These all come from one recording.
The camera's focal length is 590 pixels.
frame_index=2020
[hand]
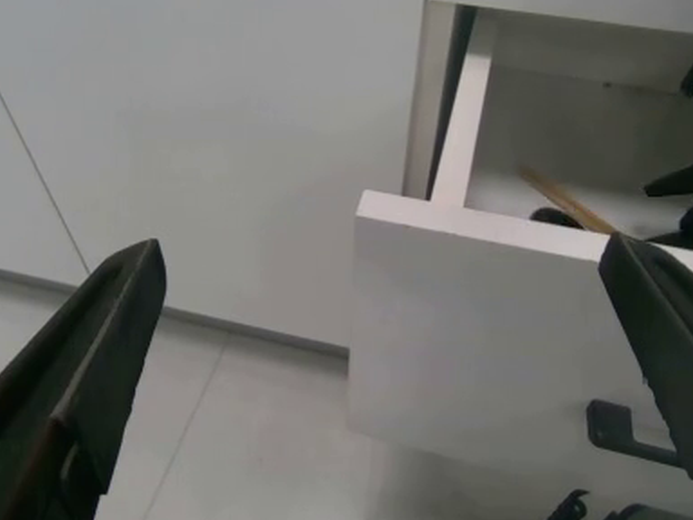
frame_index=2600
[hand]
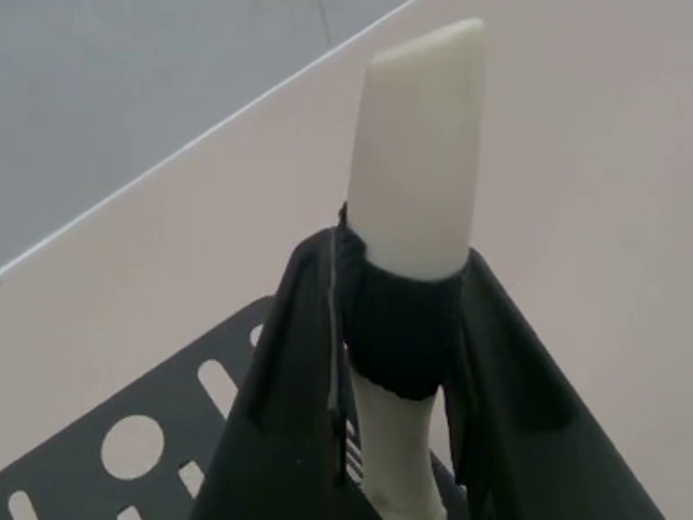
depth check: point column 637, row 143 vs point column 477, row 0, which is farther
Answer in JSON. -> {"value": "point column 477, row 0"}
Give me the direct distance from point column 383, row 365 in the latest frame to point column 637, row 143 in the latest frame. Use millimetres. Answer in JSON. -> {"value_mm": 490}
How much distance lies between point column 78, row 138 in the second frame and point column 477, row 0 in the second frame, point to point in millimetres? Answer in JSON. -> {"value_mm": 459}
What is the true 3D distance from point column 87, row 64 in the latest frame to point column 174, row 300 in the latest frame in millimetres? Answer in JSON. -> {"value_mm": 216}
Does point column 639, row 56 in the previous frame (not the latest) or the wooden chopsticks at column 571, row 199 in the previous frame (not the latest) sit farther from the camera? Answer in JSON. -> {"value": "point column 639, row 56 in the previous frame (not the latest)"}
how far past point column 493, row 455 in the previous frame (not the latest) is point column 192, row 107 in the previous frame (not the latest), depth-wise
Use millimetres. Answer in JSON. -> {"value_mm": 121}
